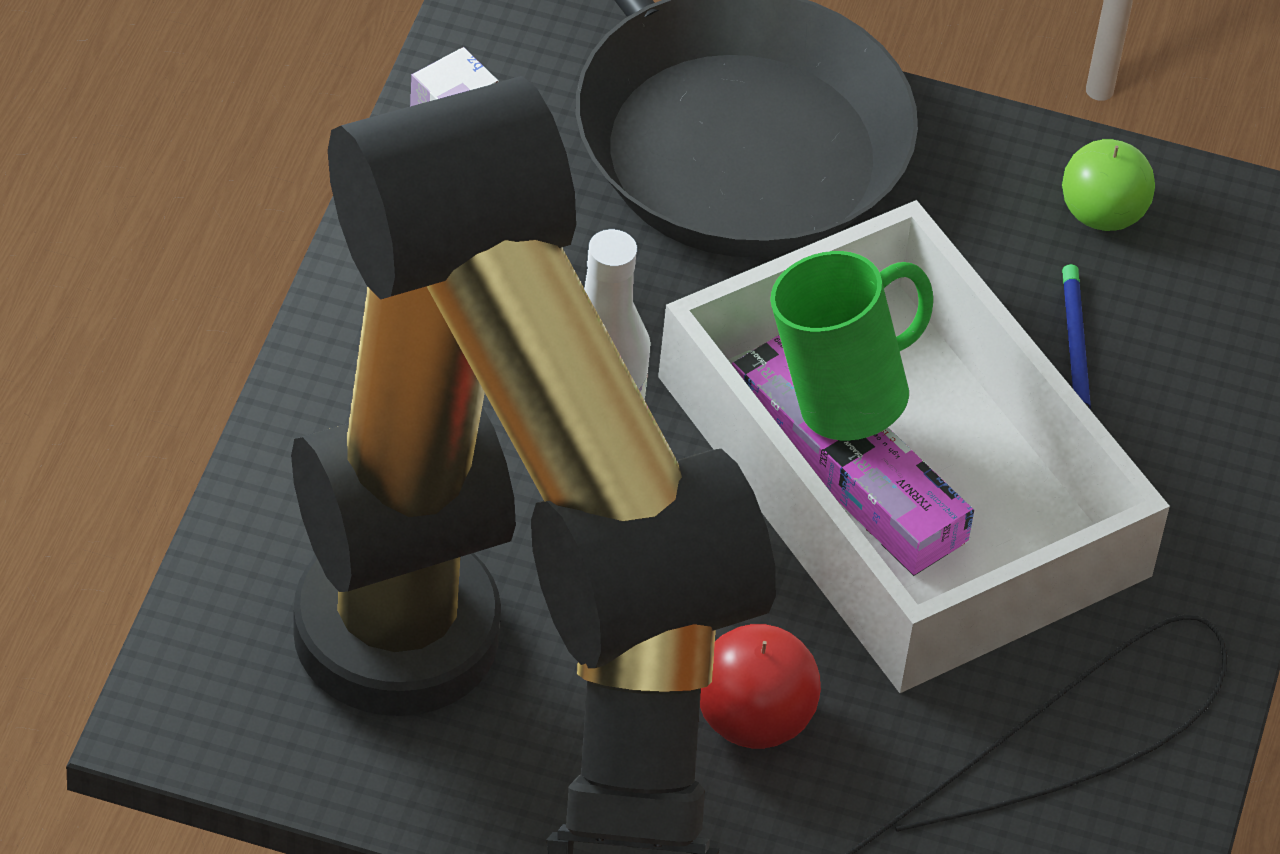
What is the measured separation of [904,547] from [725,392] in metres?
0.156

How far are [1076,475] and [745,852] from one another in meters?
0.369

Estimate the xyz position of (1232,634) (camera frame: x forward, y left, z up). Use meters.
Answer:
(3.113, -0.388, -0.136)

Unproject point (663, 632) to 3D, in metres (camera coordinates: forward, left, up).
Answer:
(2.698, -0.013, -0.117)

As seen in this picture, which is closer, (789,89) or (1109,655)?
(1109,655)

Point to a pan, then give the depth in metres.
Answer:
(745, 121), 3.368 metres

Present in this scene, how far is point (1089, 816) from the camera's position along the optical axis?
3.014m

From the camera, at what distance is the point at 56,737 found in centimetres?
414.3

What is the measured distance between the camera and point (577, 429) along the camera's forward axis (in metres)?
2.669

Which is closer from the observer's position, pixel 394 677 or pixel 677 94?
pixel 394 677

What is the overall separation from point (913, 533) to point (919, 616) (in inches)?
4.00

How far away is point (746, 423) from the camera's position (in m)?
3.118

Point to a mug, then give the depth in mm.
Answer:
(846, 341), 3065 mm

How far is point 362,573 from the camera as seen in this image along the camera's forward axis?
9.542ft

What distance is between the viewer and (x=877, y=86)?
11.046 ft

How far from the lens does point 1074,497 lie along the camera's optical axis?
317.0cm

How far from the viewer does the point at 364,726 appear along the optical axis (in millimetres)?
3020

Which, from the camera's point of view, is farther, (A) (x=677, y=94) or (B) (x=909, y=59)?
(B) (x=909, y=59)

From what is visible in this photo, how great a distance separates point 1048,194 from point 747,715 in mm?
550
